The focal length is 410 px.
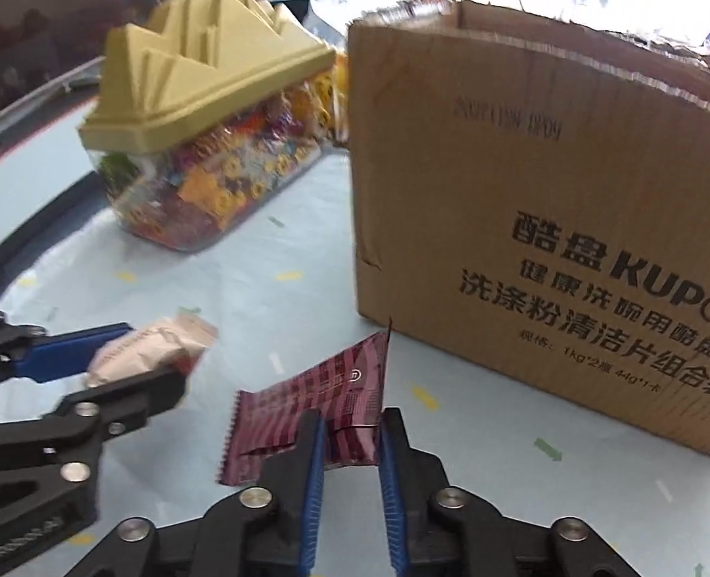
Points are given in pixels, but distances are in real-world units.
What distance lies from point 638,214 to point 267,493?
126mm

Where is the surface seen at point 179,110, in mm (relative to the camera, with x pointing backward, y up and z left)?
(-207, 106, 102)

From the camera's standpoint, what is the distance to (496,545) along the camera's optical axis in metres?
0.060

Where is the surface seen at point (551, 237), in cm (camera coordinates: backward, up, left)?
(-12.5, 1.8, -6.6)

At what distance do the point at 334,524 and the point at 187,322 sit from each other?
0.099 meters

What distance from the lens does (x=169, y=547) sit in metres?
0.063

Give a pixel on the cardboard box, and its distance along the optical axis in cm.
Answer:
(576,253), 12.3 cm

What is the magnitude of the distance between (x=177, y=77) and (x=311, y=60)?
0.121 meters

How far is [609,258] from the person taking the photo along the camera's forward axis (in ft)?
0.381

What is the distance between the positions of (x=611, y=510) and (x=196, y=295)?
0.254 m

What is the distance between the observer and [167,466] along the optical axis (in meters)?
0.159

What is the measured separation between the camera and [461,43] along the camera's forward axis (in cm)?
9.8

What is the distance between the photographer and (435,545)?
67mm

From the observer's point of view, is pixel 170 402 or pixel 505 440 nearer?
pixel 170 402

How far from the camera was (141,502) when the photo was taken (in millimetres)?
145

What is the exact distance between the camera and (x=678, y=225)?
0.308 feet

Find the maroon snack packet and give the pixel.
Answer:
(319, 398)

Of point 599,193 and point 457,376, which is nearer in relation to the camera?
point 599,193

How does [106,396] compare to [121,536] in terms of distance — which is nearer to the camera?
[121,536]
